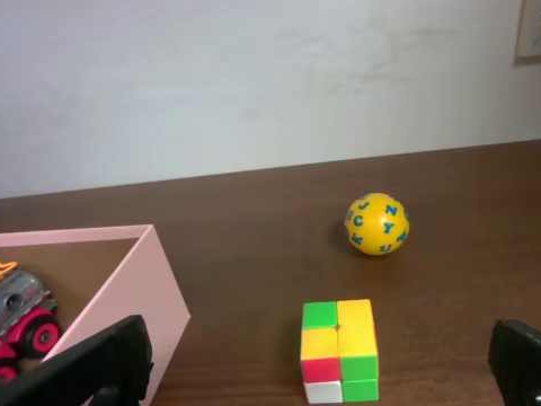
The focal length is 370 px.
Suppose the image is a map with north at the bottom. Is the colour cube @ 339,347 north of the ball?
yes
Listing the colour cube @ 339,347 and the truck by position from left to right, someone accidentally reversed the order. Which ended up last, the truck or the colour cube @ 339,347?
the truck
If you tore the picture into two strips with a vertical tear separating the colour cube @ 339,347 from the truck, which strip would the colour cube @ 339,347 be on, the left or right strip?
right
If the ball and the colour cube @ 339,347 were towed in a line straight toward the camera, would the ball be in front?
no
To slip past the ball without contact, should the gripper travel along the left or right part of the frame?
left
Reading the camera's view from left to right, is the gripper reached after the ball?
no
